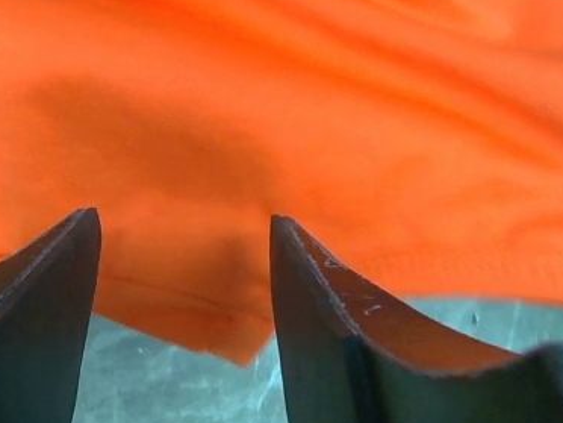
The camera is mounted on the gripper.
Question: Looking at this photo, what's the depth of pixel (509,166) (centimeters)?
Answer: 17.3 cm.

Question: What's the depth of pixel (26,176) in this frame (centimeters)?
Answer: 16.7 cm.

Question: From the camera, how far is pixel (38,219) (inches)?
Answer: 6.8 in.

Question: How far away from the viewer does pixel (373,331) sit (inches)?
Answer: 3.2 in.

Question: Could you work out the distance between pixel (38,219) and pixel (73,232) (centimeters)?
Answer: 5.7 cm.

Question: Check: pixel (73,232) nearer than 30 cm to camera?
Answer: Yes.

